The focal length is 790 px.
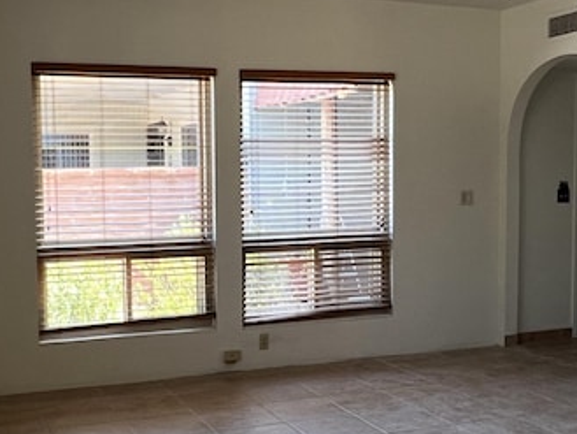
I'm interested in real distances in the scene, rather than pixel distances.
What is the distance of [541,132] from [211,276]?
2931 mm

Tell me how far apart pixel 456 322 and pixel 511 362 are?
553 mm

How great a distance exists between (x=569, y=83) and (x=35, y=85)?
4151mm

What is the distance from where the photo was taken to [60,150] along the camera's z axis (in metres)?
4.89

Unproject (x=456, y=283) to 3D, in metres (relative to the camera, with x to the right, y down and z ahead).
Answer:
(1.28, 0.51, 6.12)

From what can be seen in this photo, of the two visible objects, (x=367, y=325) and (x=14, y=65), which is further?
(x=367, y=325)

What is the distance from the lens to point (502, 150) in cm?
616

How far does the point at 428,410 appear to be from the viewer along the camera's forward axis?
181 inches

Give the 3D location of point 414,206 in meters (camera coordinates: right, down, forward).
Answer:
(0.93, -0.08, 5.92)

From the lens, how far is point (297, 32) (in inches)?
215

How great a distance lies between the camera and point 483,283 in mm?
6215

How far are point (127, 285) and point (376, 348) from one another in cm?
192

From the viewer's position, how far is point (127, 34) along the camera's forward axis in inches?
196

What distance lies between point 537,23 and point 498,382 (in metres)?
2.56

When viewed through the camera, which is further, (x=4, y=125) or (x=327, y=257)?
(x=327, y=257)

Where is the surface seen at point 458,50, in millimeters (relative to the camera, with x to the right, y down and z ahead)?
(1269, -1245, 6001)

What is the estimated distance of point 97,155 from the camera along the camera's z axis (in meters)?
4.97

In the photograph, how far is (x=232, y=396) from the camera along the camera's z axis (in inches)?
190

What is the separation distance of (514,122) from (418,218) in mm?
1066

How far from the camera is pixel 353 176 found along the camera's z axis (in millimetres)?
5770
